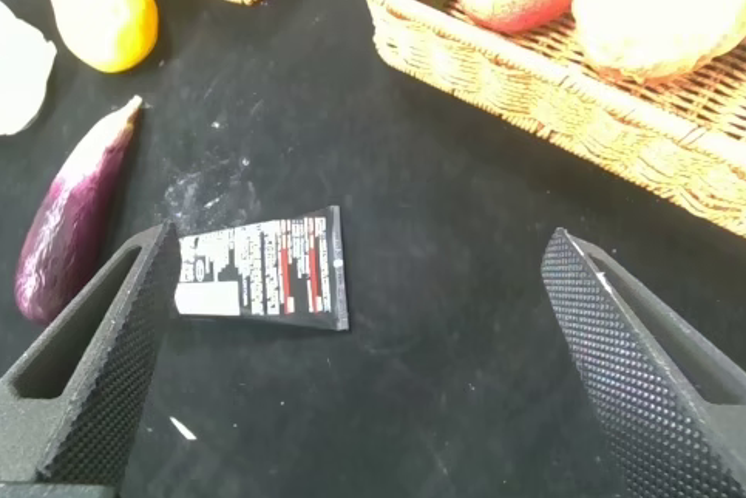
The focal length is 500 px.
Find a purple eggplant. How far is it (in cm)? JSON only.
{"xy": [57, 260], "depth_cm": 33.1}
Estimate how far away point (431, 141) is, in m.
0.30
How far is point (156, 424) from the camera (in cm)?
32.6
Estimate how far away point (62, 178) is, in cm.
34.5
